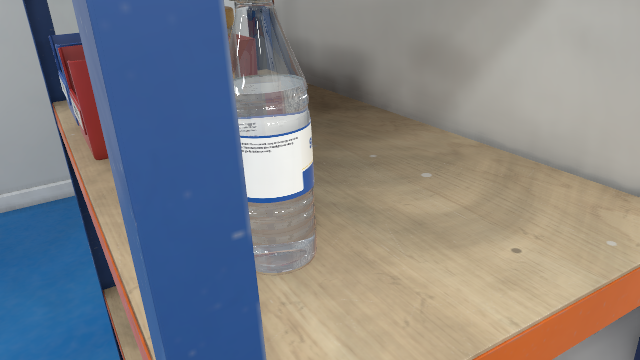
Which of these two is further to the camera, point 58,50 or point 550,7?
point 58,50

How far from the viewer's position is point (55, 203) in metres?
2.788

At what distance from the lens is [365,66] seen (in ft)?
2.694

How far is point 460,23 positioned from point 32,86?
8.571 ft

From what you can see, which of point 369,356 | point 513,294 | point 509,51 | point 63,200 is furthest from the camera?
point 63,200

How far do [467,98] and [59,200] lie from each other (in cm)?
275.2

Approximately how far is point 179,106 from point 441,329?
233mm

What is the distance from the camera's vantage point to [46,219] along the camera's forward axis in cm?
260.9

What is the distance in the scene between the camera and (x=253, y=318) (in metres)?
0.193

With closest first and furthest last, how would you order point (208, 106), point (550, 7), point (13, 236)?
point (208, 106) → point (550, 7) → point (13, 236)

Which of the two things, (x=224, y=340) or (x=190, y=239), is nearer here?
(x=190, y=239)

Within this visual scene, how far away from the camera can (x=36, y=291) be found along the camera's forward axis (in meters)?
2.016

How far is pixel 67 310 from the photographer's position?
6.206 ft

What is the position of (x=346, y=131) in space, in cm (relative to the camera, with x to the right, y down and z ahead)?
(3.7, -6.7, 68.7)

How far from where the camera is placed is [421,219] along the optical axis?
1.465 feet

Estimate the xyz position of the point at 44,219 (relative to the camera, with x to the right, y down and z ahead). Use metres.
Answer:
(-1.443, 0.207, 2.611)

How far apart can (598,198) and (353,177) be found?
23.7 centimetres

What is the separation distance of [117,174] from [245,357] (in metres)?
0.087

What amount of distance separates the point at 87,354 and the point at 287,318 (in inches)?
63.48

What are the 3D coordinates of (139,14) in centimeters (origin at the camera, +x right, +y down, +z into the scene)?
(-5.0, -4.6, 13.8)

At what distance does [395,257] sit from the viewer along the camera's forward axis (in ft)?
1.286

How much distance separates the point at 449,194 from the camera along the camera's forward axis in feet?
1.609

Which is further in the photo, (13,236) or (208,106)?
(13,236)
